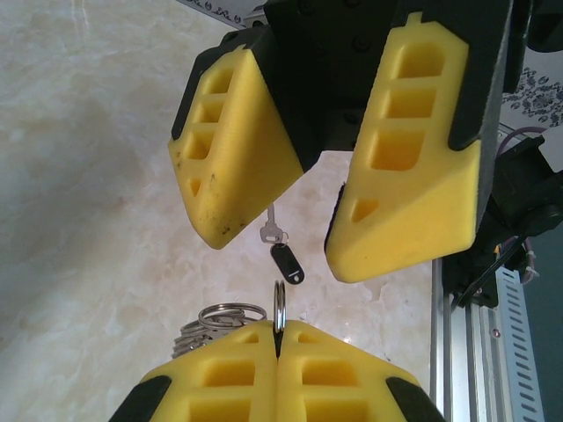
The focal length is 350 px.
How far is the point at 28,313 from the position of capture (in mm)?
276

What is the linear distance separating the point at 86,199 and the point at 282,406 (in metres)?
0.34

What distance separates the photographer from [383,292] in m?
0.38

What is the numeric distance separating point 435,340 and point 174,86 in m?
0.44

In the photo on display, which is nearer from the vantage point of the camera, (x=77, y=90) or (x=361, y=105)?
(x=361, y=105)

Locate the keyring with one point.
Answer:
(279, 308)

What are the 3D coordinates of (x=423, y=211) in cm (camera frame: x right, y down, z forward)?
(3.1, -0.1, 7.2)

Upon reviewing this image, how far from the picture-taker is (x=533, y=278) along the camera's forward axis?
46.5 cm

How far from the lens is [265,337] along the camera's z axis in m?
0.08

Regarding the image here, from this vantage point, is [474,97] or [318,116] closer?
[474,97]

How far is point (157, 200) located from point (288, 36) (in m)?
0.28

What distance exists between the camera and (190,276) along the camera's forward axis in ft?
1.09

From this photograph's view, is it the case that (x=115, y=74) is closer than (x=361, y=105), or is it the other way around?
(x=361, y=105)

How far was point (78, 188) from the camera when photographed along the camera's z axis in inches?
13.56

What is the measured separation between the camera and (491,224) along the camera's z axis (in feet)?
1.32

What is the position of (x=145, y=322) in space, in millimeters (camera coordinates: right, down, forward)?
(-113, 94, 298)

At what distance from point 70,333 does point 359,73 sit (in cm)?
29.0

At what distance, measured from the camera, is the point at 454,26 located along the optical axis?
0.08m
